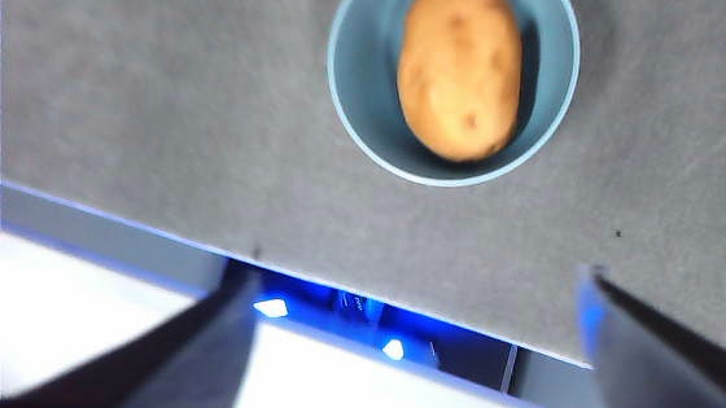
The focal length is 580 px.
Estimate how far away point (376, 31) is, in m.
0.311
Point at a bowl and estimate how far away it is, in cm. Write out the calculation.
Location: (357, 60)
Edge pixels: (327, 57), (580, 57)
Size in pixels = 580 - 327 = 253 px
Real size ≈ 12.1 cm
Depth = focal length · real size / size in pixels = 580 · 12.1 / 253 = 27.7 cm
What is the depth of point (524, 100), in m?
0.317
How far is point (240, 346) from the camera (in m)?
0.115
